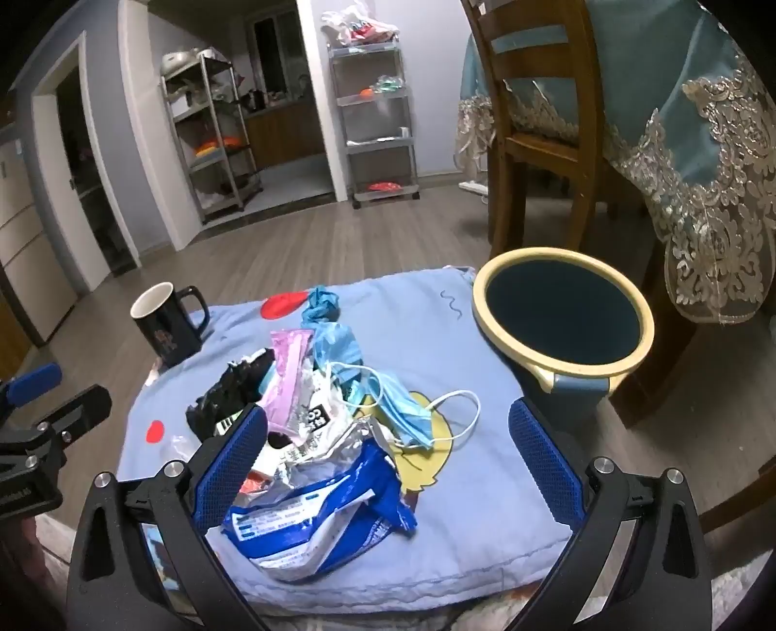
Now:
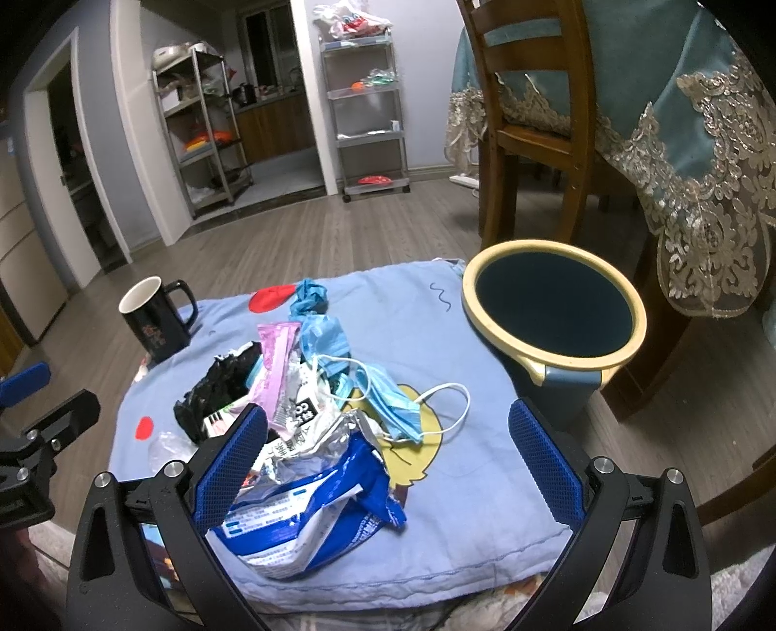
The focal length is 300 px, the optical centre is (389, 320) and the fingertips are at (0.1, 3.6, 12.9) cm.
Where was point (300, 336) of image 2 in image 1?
[313, 343]
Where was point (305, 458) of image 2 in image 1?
[318, 464]
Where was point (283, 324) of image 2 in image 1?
[296, 331]
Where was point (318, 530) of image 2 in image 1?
[330, 534]
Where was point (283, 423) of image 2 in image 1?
[296, 429]
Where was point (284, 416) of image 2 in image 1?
[297, 422]
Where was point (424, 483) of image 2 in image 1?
[434, 488]
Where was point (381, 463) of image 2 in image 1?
[393, 469]
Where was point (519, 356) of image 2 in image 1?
[529, 364]
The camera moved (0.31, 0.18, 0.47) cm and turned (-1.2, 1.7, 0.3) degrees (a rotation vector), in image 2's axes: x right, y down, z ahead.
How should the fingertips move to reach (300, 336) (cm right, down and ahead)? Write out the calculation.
In image 1: (313, 343)
Lens distortion: small
With the camera's turn undone = (313, 343) rotated by (1.2, -1.7, -0.3) degrees = (304, 337)
Disparity in x = 304 - 300 = 4 px, too small to triangulate
Depth by eye ≈ 27.5 cm
Right of the camera = (x - centre x) · depth / focal length = (300 - 389) · 27.5 / 300 = -8.2 cm
Down from the camera = (y - centre y) · depth / focal length = (336 - 320) · 27.5 / 300 = 1.5 cm
From the fingertips = (right, down, depth) - fingertips = (-8.2, 1.5, 27.5) - (0.1, 3.6, 12.9) = (-8.3, -2.1, 14.6) cm
Would closing now pinch that exact spot? no
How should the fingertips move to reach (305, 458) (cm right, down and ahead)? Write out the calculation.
In image 1: (318, 464)
Lens distortion: too large to triangulate
Depth by eye ≈ 19.6 cm
Right of the camera ≈ -6.1 cm
Down from the camera ≈ 10.1 cm
From the fingertips = (right, down, depth) - fingertips = (-6.1, 10.1, 19.6) - (0.1, 3.6, 12.9) = (-6.2, 6.5, 6.7) cm
Would closing now pinch that exact spot? no
